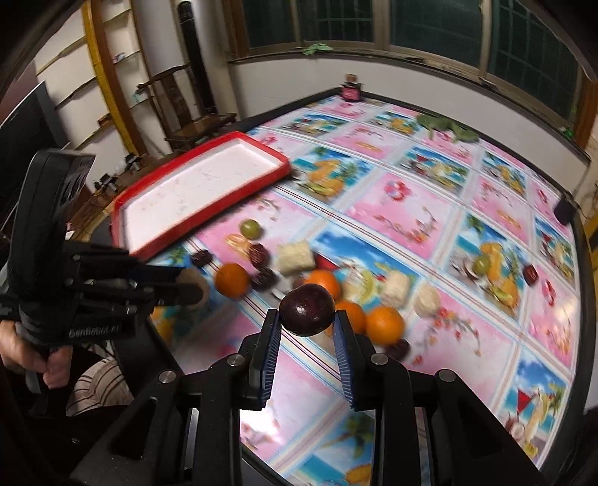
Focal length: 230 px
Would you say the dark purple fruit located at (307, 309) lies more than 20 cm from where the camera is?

no

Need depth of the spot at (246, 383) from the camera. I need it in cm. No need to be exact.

7 cm

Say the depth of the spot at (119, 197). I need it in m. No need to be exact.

0.33 m

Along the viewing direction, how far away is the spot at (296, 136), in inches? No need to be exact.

17 in

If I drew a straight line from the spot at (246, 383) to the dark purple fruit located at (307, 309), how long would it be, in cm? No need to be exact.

5 cm

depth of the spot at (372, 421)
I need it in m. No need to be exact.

0.15 m

